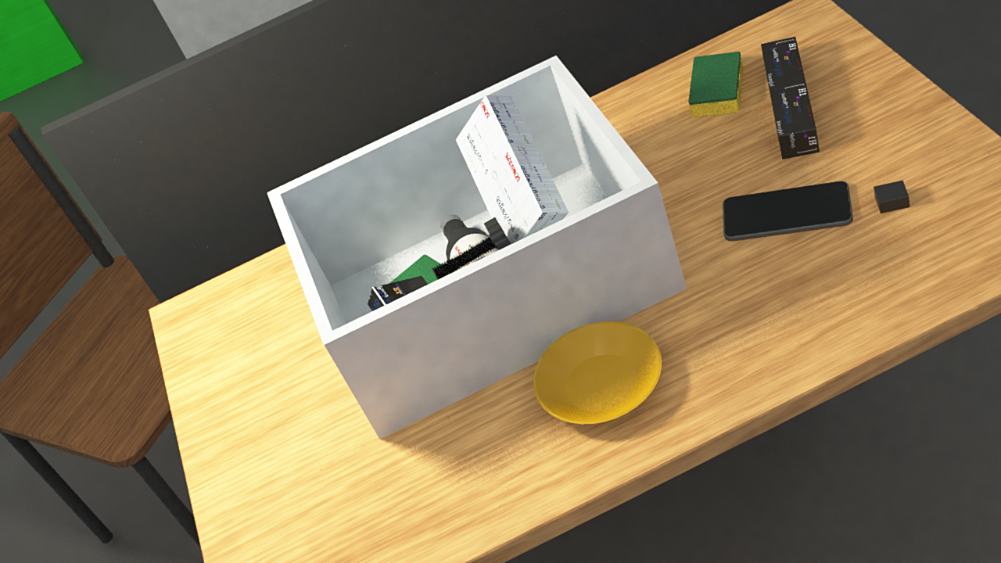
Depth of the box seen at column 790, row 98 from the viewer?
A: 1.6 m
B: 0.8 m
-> A
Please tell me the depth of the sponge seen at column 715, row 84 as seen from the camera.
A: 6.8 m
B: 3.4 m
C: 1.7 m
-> C
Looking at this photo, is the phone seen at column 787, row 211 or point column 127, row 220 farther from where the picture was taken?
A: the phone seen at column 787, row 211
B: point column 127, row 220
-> B
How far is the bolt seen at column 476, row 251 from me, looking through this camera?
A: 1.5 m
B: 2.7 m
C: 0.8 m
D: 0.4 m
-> A
